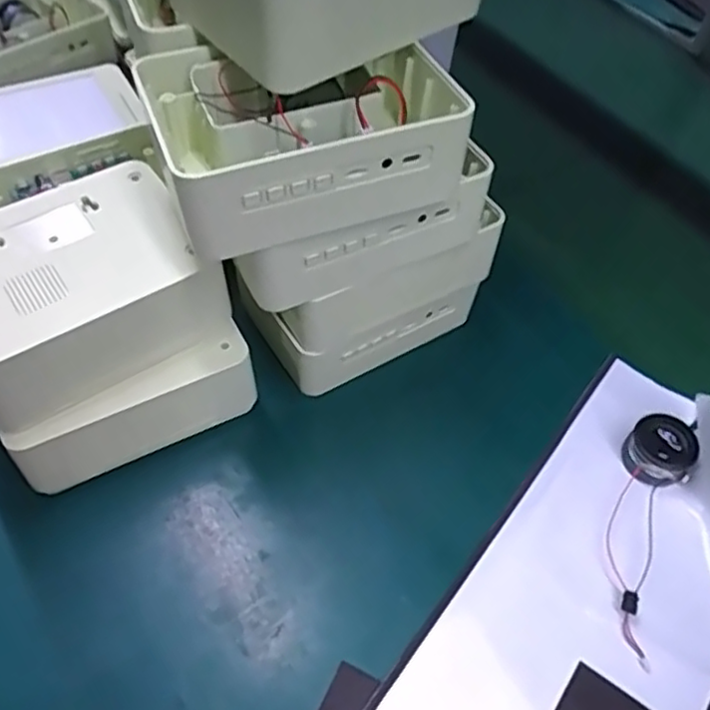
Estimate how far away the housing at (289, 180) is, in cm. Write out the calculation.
Edges: (142, 103), (474, 103)
Real span ≈ 16.6 cm
Apparent span = 474 − 142 = 332 px
Focal length ≈ 670 px
Depth = focal length × real span / apparent span = 670 × 16.6 / 332 = 33.5 cm
